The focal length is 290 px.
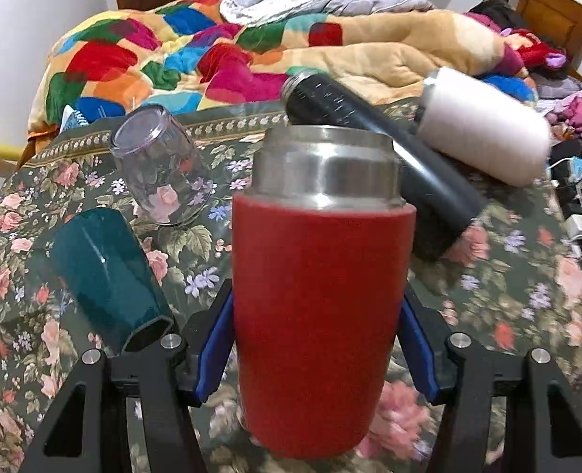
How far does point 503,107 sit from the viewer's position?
18.8 centimetres

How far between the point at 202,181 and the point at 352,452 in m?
0.244

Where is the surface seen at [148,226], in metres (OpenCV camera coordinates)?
(-0.127, -0.007, 0.237)

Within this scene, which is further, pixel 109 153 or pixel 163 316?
pixel 109 153

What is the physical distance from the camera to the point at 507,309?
0.182 meters

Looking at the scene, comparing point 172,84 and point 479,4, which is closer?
point 172,84

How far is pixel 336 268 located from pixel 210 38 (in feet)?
2.385

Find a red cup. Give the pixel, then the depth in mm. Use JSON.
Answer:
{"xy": [320, 330], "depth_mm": 79}

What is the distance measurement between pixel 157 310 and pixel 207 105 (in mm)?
374

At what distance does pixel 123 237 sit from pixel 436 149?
28.0 centimetres

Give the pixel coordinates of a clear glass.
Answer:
(159, 170)

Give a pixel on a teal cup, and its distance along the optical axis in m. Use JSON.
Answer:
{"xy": [109, 274], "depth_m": 0.152}

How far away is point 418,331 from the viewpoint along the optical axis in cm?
8.3

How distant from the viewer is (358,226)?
0.073m

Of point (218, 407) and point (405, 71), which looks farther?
point (405, 71)

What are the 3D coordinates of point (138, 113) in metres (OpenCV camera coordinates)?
(-0.119, -0.090, 0.187)

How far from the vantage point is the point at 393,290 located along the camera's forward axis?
0.085m

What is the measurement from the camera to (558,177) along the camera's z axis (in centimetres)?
46.7

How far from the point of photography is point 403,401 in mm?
160

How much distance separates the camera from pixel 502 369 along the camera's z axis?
0.060 meters
